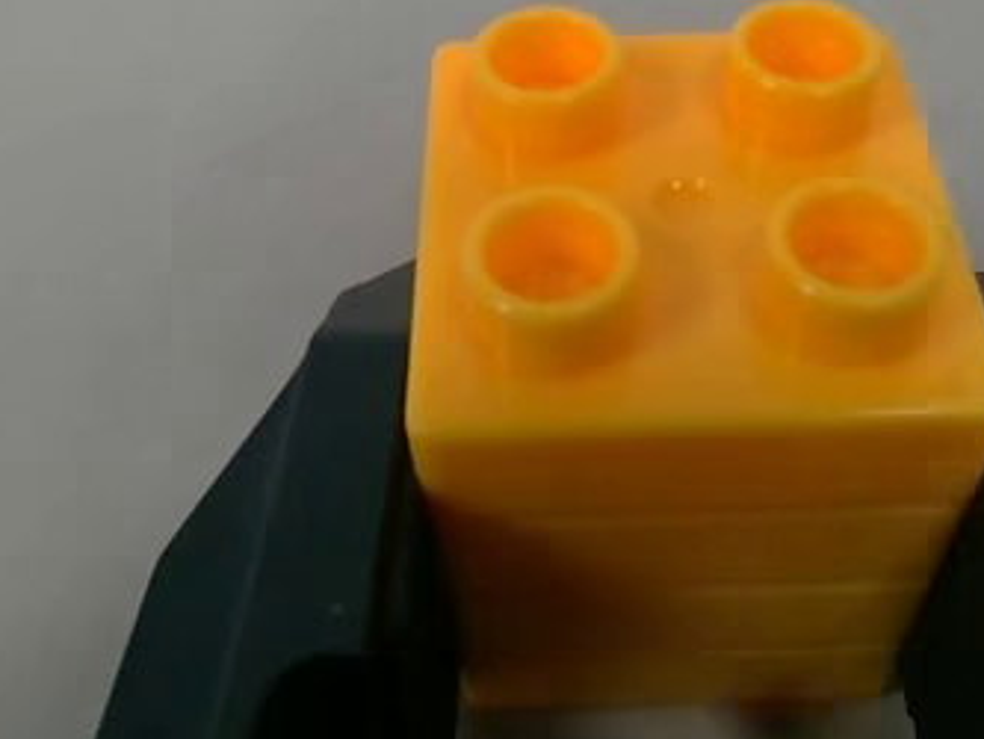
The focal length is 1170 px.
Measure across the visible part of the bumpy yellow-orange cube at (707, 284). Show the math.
True size ≈ 4.8 cm
Endpoints: (701, 35), (717, 697)
Size in the image = √((717 − 701)² + (697 − 35)²) = 662 px
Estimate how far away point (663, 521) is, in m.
0.067
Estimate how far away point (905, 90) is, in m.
0.076
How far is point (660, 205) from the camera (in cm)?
7.1
